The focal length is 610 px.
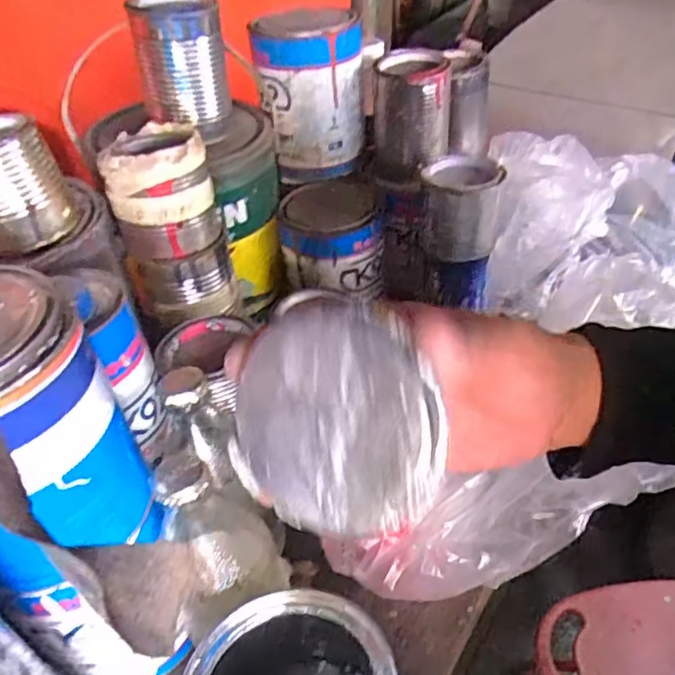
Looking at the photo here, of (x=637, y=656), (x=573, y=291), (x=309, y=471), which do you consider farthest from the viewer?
(x=637, y=656)

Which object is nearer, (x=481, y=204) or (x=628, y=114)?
(x=481, y=204)

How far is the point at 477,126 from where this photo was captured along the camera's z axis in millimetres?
667

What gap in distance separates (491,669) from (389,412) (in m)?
1.16

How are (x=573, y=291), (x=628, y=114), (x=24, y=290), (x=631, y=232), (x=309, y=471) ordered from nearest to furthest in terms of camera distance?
(x=309, y=471) → (x=24, y=290) → (x=573, y=291) → (x=631, y=232) → (x=628, y=114)

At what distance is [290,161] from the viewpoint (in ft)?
2.02

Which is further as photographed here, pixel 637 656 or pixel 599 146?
pixel 599 146

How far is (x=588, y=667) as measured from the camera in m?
0.76

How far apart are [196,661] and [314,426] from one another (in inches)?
6.03

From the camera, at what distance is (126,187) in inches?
17.02

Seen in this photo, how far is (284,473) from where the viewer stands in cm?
22.4

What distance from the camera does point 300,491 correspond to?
0.22 meters

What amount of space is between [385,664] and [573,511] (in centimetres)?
14.9

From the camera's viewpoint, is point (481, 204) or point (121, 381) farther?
point (481, 204)

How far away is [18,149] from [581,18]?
1.17 metres

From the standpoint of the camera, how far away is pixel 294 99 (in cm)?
58.2

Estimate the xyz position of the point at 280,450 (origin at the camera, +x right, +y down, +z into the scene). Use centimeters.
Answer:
(-2.1, 4.2, 22.4)

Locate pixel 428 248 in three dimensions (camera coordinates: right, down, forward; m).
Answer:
(0.083, -0.080, 0.559)

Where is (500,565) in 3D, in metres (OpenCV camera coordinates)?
(0.092, 0.128, 0.326)

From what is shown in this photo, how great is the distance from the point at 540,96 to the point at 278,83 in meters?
0.64

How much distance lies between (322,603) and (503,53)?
1118 mm

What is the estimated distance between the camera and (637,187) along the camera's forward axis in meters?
0.68

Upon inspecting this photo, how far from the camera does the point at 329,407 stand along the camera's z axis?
0.699ft
